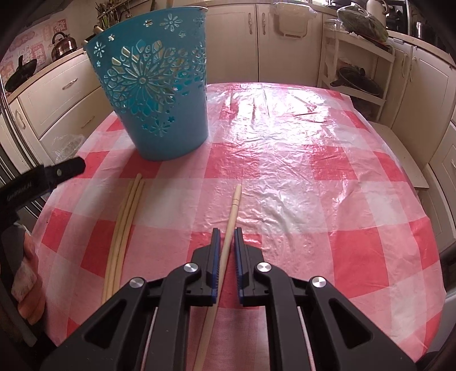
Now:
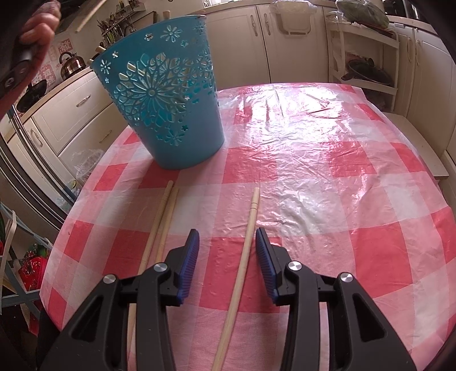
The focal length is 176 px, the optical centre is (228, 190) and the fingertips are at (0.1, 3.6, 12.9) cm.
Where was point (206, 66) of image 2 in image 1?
[200, 59]
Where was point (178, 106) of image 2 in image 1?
[166, 97]
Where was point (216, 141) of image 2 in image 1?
[201, 135]
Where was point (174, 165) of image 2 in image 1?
[156, 157]
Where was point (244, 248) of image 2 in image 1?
[225, 243]
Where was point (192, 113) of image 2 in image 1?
[180, 105]
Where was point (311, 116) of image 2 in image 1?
[297, 118]
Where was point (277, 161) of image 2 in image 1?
[260, 160]
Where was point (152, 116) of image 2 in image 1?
[140, 104]
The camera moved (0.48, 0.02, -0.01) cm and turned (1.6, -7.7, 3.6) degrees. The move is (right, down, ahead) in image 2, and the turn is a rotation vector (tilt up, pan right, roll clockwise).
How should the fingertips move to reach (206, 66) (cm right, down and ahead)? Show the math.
Same point in image 1: (200, 59)
Lens distortion: too large to triangulate
Estimated depth ≈ 13.9 cm
Right of the camera ≈ -2.1 cm
Down from the camera ≈ -12.1 cm
Offset = (right, down, depth) - fingertips = (-2.1, -12.1, 13.9) - (0.1, 3.6, 12.9) = (-2.2, -15.7, 1.0) cm
Between the fingers? no
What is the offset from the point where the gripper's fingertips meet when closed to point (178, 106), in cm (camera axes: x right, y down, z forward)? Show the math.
Same point in image 1: (166, 97)
Lens distortion: too large to triangulate
Estimated depth ≈ 14.5 cm
Right of the camera ≈ -4.6 cm
Down from the camera ≈ -7.8 cm
Offset = (right, down, depth) - fingertips = (-4.6, -7.8, 14.5) - (0.1, 3.6, 12.9) = (-4.7, -11.4, 1.6) cm
Between the fingers? no
